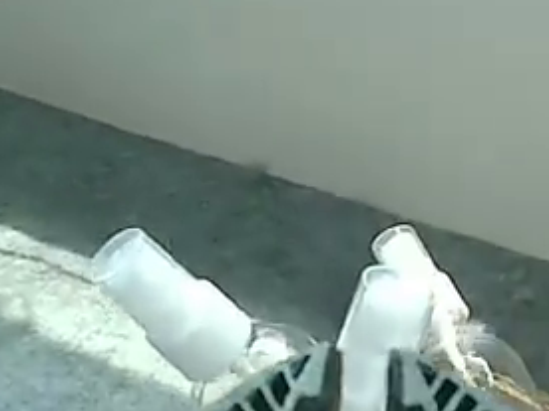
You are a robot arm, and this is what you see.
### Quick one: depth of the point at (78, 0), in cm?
49.8 centimetres

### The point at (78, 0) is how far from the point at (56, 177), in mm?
95 millimetres

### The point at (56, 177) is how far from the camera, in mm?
484 millimetres

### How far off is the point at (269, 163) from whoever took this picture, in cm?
49.0 centimetres

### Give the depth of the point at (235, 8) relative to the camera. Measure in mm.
451 millimetres

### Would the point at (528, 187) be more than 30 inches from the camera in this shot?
no

